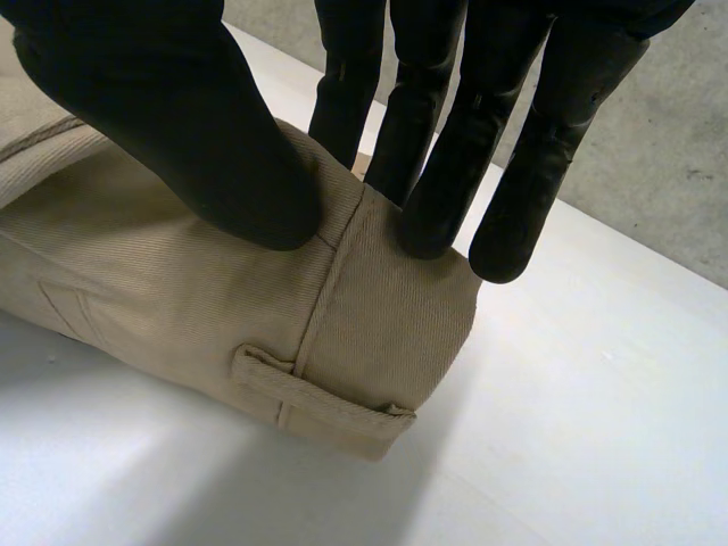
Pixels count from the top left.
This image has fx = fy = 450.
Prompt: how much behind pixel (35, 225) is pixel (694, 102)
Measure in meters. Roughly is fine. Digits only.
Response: 0.41

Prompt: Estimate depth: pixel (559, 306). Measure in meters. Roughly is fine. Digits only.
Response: 0.36

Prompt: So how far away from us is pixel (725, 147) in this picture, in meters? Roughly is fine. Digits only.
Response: 0.54

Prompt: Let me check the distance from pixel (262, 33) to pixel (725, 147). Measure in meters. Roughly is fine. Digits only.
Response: 0.71

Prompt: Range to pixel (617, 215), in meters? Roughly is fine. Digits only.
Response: 0.62

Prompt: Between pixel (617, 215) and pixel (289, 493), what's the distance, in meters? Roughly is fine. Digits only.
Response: 0.62

